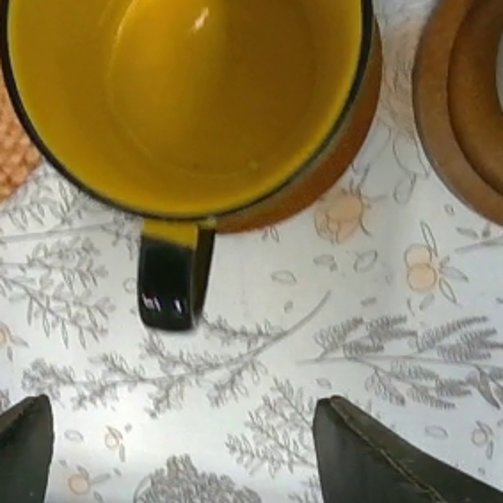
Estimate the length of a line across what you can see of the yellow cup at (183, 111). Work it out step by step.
True span ≈ 8.0 cm
Opposite edges: (18, 111), (354, 111)
Span in the image = 354 - 18 = 336 px
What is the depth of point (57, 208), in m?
0.27
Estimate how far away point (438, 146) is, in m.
0.24
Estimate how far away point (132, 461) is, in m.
0.29
